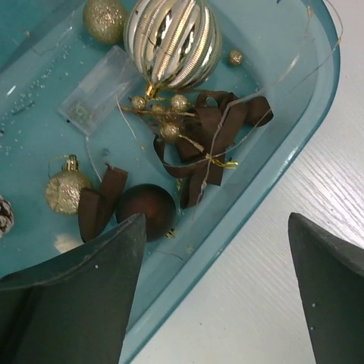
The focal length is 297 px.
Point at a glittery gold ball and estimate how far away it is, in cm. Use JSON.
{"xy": [66, 191], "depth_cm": 23.9}
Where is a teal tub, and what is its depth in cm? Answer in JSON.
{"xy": [320, 91], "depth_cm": 19.5}
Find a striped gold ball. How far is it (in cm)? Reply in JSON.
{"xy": [174, 39], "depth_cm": 20.9}
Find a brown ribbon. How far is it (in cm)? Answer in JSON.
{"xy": [210, 133], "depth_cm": 23.7}
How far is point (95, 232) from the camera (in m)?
0.24
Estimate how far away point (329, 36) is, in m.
0.20
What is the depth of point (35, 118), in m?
0.27
